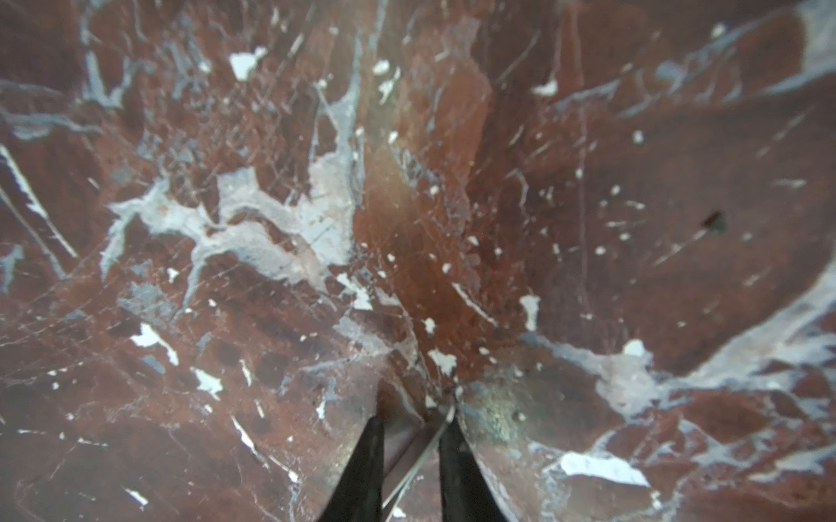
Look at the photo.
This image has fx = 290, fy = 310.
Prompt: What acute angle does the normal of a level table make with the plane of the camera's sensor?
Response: 69 deg

